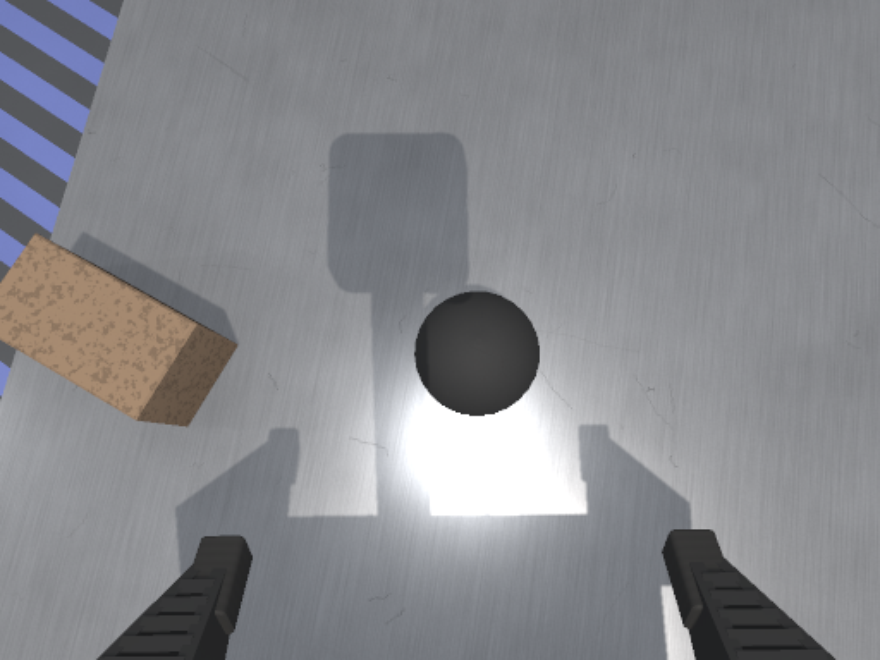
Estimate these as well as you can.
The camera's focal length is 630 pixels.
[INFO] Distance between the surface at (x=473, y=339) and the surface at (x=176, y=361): 9.0 cm
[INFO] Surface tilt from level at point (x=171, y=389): 90°
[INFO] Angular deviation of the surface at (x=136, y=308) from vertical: 90°
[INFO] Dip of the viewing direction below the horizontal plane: 78°
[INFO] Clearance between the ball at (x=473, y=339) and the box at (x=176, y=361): 6.5 cm
